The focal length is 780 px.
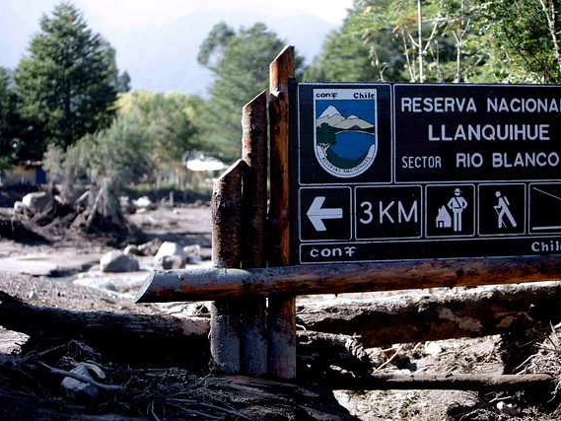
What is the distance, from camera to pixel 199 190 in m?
66.2

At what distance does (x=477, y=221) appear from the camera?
19.9 ft

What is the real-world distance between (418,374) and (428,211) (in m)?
1.40

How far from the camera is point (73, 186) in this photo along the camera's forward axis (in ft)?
107

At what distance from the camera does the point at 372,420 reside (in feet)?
22.0

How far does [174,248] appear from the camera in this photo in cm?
2289

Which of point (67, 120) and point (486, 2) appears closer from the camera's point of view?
point (486, 2)

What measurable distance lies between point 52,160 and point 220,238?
1343 inches

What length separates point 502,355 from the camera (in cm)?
759

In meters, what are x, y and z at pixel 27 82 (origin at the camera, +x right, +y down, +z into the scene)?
(-17.70, -8.96, 54.70)

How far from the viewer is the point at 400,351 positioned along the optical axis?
27.3ft

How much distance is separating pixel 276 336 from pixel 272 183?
3.78ft

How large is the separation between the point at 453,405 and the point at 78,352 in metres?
3.29

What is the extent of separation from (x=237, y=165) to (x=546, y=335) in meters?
3.30

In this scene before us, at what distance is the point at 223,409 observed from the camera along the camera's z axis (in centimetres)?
487

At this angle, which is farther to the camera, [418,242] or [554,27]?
[554,27]

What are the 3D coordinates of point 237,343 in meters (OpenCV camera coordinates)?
(-0.32, 1.00, 5.84)

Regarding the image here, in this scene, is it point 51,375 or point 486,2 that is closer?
point 51,375

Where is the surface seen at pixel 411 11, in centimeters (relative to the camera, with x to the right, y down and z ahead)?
(258, -392, 1532)

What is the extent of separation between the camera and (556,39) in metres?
8.85

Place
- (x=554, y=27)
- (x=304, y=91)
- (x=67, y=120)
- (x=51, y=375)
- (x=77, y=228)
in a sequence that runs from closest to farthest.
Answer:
(x=51, y=375), (x=304, y=91), (x=554, y=27), (x=77, y=228), (x=67, y=120)

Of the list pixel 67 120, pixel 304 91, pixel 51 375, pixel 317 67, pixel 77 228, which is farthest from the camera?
pixel 317 67

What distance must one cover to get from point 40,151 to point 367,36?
38.9 metres
